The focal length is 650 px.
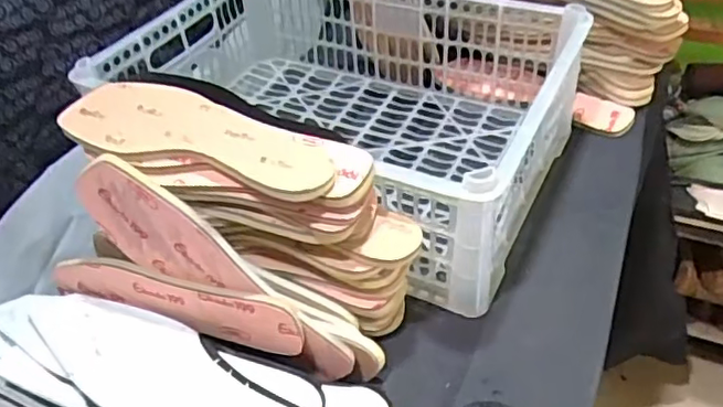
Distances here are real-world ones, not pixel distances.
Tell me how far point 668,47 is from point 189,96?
517 mm

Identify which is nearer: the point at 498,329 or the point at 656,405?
the point at 498,329

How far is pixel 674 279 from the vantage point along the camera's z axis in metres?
1.152

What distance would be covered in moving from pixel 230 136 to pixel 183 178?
4.8cm

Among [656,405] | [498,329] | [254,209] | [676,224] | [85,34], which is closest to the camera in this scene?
[254,209]

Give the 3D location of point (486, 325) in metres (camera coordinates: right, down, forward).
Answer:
(0.108, 0.106, 0.566)

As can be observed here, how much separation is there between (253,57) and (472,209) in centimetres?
49.3

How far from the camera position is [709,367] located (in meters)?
1.442

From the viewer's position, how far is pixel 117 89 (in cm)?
54.9

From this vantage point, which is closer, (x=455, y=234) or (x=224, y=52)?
(x=455, y=234)

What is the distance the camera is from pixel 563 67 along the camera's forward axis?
0.590 meters

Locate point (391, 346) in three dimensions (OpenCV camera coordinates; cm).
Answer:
(2.5, 12.1, 55.1)

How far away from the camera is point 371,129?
0.775 metres

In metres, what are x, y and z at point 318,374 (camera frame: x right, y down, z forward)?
(-0.034, 0.136, 0.517)

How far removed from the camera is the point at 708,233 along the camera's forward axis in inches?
40.11

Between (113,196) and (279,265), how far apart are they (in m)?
0.149

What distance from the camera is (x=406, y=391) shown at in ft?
1.713

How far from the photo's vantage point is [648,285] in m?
1.144

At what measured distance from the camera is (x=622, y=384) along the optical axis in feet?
4.598

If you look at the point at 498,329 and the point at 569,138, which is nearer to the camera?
the point at 498,329

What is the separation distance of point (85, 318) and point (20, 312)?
5.8 centimetres

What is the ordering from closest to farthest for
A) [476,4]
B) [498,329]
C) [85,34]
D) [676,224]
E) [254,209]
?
1. [254,209]
2. [498,329]
3. [476,4]
4. [85,34]
5. [676,224]

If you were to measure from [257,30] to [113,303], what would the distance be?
0.467 meters
